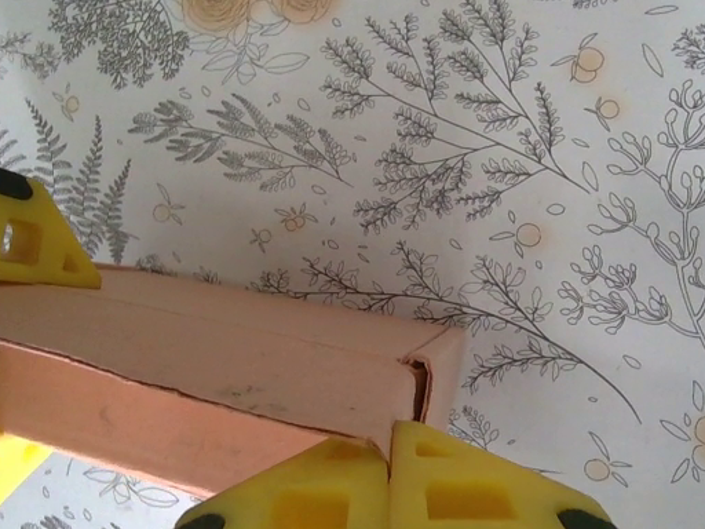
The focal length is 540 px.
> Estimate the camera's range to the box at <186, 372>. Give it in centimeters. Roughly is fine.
Close to 10 centimeters.
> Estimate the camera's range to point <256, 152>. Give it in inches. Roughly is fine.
Point <256, 152> sits about 9 inches away.
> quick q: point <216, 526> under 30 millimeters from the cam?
no
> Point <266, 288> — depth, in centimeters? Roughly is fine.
Estimated at 23 centimeters.
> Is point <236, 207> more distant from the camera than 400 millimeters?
no
